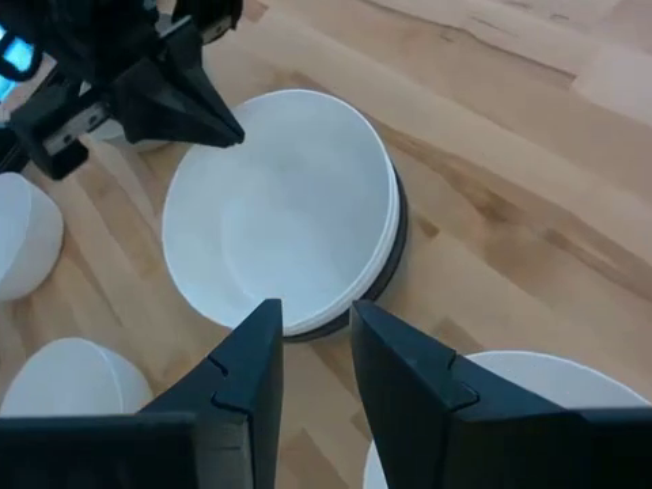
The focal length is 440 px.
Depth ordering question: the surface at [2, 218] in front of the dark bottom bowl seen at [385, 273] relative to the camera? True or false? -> False.
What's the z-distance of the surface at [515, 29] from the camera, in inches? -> Somewhere near 14.3 in.
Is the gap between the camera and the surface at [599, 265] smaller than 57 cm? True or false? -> True.
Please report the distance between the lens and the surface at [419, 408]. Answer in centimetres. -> Maybe 7.1 cm.
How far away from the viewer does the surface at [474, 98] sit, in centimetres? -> Maybe 35.8 cm.
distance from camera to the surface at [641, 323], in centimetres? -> About 27.3 cm from the camera.
